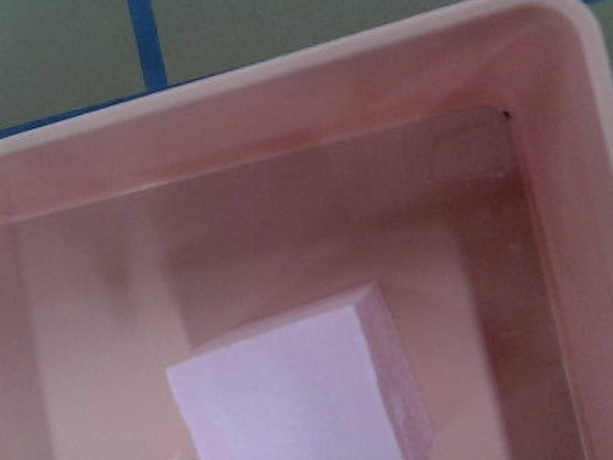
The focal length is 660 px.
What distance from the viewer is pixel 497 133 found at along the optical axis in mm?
236

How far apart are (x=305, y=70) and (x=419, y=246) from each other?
0.11 meters

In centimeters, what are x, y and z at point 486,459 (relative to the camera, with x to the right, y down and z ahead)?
(6.5, 8.3, 24.4)

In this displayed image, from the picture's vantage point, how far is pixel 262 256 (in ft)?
0.84

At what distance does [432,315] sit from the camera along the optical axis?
0.24m

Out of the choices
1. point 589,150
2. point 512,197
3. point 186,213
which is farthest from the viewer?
point 186,213

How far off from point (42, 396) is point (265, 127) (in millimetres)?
163

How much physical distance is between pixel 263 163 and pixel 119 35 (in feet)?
0.27

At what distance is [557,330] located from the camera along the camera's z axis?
0.24 metres

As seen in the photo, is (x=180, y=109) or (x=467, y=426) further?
(x=467, y=426)

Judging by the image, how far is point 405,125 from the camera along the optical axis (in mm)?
243

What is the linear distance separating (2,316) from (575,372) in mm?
231

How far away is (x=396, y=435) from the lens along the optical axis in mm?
189

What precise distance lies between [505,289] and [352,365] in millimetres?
78

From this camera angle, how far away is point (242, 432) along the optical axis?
0.648 ft

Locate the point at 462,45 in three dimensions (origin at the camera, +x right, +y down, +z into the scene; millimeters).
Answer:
(37, -44, 156)

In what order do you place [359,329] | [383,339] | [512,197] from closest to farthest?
[359,329] → [383,339] → [512,197]

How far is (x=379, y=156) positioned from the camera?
24.6 cm

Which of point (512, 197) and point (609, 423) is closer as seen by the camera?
point (609, 423)

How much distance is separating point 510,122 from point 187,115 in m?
0.12

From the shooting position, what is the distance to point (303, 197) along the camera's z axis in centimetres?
25.3

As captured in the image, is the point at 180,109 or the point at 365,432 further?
the point at 365,432

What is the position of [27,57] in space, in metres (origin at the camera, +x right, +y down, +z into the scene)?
(-0.120, -0.074, 0.277)
